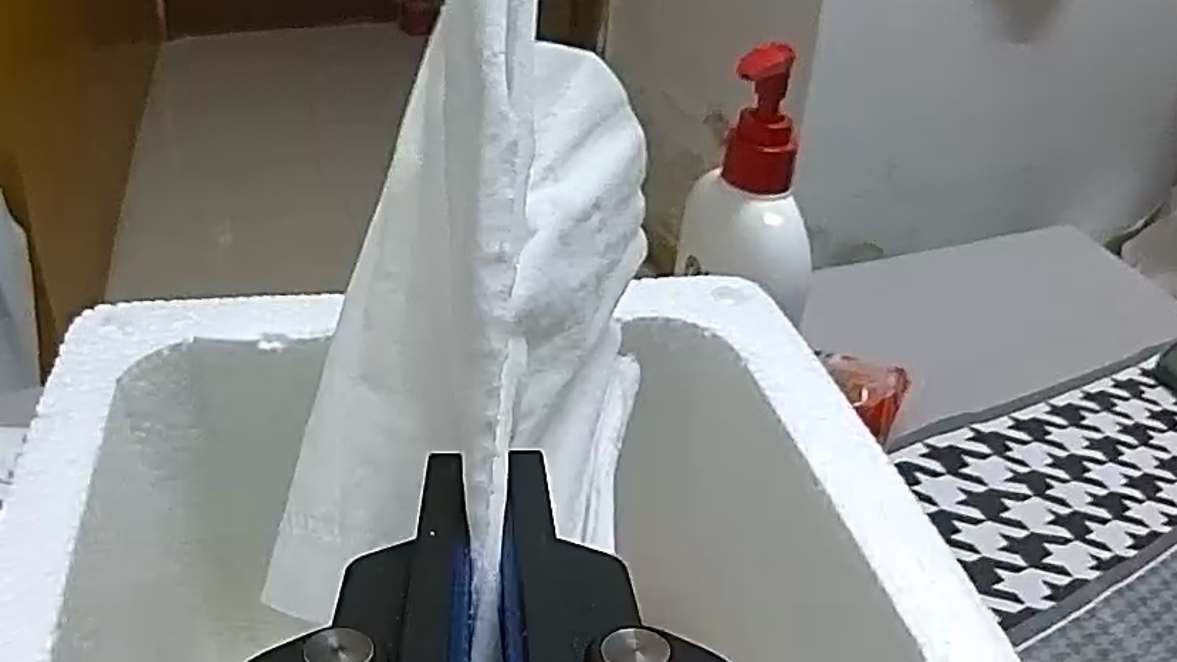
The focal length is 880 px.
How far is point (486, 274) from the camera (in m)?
0.107
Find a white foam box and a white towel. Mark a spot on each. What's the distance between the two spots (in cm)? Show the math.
White foam box: pixel (770, 536), depth ≈ 17.6 cm
White towel: pixel (477, 337), depth ≈ 10.6 cm
Gap across the image ≈ 8.2 cm
Depth gap = 17.6 - 10.6 = 7.0 cm
Straight-line distance = √(gap across the image² + depth gap²) = √(8.2² + 7.0²) = 10.8 cm
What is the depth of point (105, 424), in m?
0.169
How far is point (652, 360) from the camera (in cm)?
21.5
